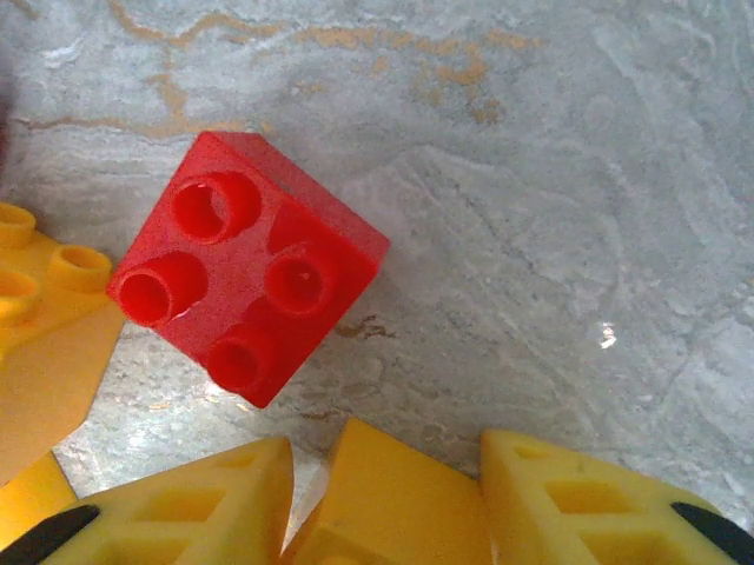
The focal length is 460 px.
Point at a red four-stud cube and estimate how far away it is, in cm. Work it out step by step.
Position in the image: (247, 261)
Edge pixels: (160, 198), (326, 333)
Size in the image = √((326 - 160)² + (333 - 198)²) = 214 px
Actual size ≈ 3.1 cm
Depth = focal length × actual size / size in the image = 460 × 3.1 / 214 = 6.7 cm
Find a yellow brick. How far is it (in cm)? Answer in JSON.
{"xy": [61, 324], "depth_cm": 7.4}
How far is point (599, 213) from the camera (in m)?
0.08
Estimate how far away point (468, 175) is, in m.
0.08
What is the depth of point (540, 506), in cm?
6.3
